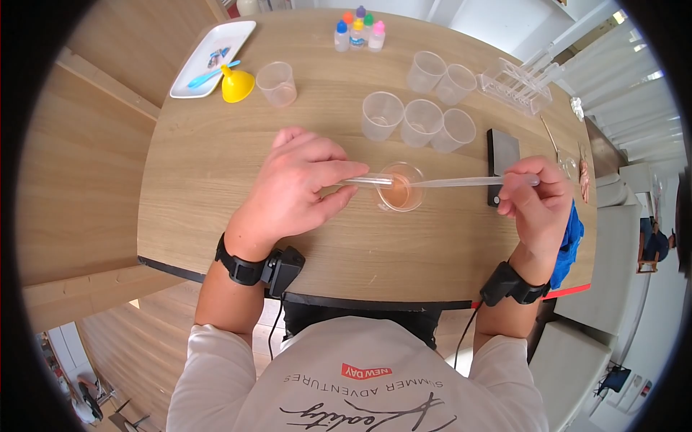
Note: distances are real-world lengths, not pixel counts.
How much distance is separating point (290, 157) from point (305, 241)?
147 millimetres

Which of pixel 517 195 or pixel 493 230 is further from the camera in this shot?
pixel 493 230

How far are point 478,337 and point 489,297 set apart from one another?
0.459ft

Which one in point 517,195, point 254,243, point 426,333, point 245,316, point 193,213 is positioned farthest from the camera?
point 426,333

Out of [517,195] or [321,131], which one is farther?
[321,131]

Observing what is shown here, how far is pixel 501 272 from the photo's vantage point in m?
0.208

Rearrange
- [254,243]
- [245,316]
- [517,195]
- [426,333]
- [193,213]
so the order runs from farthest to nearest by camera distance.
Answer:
[426,333]
[193,213]
[245,316]
[254,243]
[517,195]

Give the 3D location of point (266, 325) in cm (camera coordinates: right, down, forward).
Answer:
(-47.0, 54.4, 100.5)

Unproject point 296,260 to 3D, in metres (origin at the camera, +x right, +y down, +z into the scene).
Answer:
(-0.067, 0.043, 0.240)

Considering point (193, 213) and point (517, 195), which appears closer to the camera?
point (517, 195)

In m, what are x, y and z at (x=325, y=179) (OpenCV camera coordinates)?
(-0.027, -0.038, 0.193)

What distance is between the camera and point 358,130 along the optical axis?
0.312 m

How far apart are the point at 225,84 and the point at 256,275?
31.6 centimetres

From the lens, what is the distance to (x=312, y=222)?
213 mm

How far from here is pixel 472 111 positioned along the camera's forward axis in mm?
330

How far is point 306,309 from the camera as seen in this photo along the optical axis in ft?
1.500

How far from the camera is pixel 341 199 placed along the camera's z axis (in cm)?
22.6

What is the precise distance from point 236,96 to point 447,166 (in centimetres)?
37.3

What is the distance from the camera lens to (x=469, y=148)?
0.321 meters

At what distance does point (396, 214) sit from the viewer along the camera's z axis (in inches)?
12.45

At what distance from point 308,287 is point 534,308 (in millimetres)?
340

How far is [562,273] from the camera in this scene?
294mm

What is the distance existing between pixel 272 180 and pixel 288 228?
0.051 m
